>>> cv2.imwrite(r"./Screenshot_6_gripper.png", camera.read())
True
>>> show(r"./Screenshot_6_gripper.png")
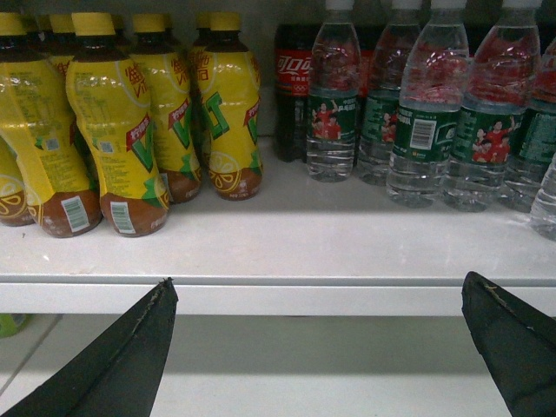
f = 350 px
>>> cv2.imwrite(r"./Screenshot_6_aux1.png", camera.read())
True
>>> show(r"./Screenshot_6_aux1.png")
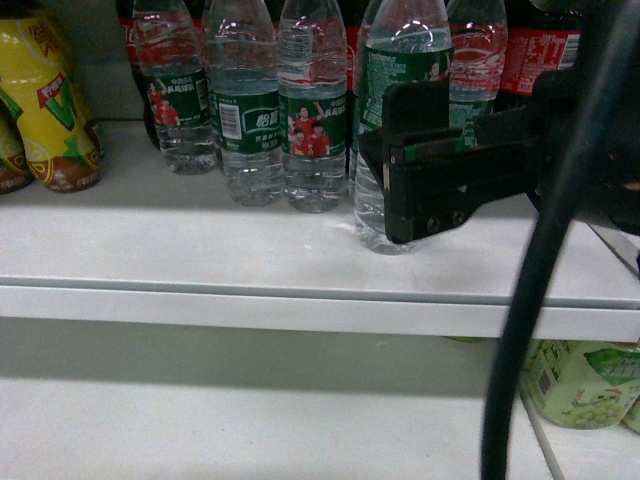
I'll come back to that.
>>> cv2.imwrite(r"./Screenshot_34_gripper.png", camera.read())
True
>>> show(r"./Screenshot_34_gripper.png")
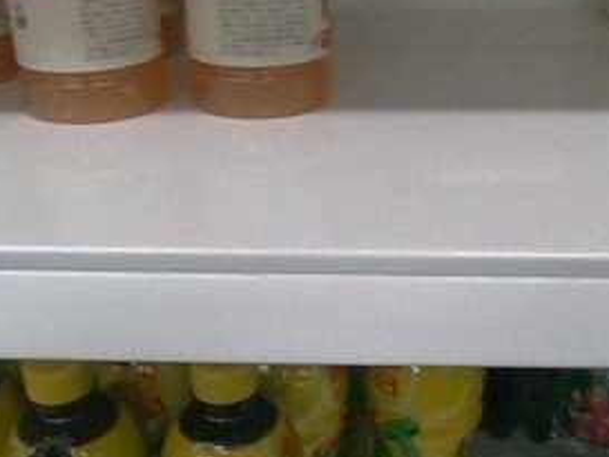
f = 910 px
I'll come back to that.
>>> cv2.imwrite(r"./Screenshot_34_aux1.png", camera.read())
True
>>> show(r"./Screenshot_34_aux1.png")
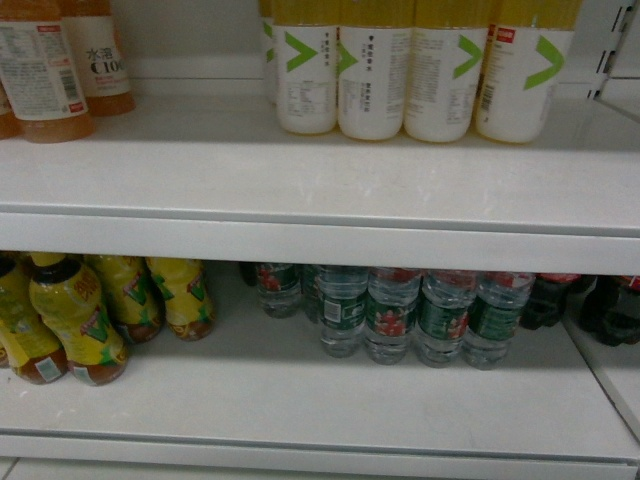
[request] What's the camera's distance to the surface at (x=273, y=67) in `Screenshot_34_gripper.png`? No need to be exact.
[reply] About 38 cm
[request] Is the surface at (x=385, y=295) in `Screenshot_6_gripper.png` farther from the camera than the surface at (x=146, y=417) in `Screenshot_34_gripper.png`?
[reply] No
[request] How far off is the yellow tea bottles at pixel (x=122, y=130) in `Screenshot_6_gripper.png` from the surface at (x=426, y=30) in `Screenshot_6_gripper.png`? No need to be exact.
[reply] About 31 cm
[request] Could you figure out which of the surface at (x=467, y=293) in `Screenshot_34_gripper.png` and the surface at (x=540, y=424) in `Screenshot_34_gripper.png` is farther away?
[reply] The surface at (x=540, y=424) in `Screenshot_34_gripper.png`
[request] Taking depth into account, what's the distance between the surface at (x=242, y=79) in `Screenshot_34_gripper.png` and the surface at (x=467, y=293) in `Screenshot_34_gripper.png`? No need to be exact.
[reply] About 16 cm
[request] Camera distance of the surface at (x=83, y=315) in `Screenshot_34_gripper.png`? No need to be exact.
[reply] About 29 cm
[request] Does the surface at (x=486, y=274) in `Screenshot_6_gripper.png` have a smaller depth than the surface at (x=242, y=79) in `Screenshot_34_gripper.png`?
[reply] Yes
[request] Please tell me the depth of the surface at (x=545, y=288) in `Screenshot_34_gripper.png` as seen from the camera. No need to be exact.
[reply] About 27 cm
